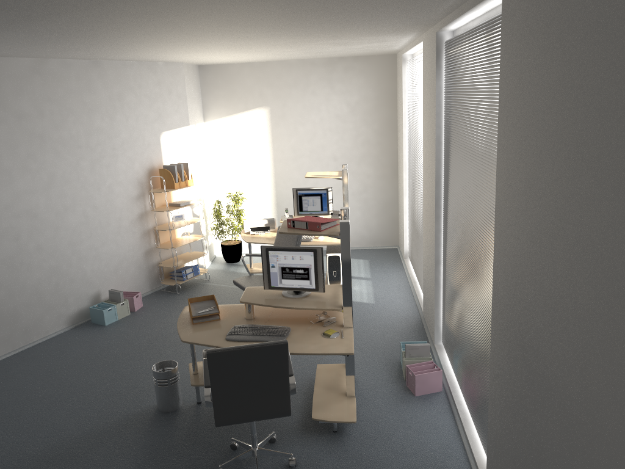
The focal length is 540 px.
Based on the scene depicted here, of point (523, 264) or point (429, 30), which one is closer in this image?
point (523, 264)

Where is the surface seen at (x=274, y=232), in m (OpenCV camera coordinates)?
(-0.50, -0.02, 7.15)

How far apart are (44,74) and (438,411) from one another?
203 inches

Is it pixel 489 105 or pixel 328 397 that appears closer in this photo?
pixel 489 105

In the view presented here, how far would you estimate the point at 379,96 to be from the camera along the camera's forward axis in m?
8.21

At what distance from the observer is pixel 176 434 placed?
4166 millimetres

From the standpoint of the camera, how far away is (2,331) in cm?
558

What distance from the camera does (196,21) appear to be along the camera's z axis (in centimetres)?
365

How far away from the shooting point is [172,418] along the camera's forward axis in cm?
438

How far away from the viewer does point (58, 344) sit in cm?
585

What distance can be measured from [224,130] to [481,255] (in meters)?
5.79

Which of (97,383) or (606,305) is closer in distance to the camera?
(606,305)

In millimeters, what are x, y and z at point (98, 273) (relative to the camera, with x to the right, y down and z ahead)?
(-2590, 477, 6553)

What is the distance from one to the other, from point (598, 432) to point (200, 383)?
321 cm

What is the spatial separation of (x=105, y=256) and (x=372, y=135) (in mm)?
4254

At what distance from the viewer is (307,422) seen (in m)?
4.23

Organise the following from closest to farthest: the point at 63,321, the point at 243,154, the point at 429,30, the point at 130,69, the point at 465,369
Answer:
the point at 465,369
the point at 429,30
the point at 63,321
the point at 130,69
the point at 243,154

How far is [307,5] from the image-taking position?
3.25 metres

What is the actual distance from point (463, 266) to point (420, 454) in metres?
1.39

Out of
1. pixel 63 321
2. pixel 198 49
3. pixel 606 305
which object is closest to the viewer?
pixel 606 305

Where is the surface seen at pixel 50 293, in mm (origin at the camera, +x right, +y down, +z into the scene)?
(-2911, 656, 6025)

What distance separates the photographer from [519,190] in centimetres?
249

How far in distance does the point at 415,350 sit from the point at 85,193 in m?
4.16
